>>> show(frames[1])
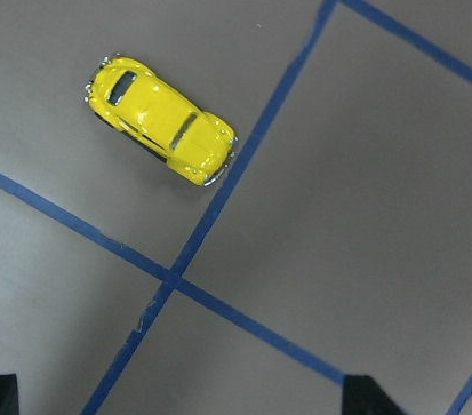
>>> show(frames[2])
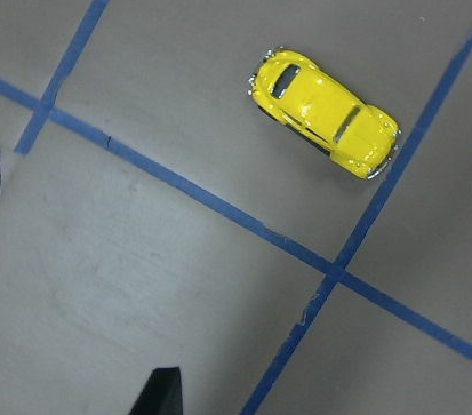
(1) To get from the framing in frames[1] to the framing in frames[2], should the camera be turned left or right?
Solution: left
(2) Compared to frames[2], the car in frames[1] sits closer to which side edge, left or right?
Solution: left
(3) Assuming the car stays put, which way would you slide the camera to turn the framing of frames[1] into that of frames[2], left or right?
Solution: left
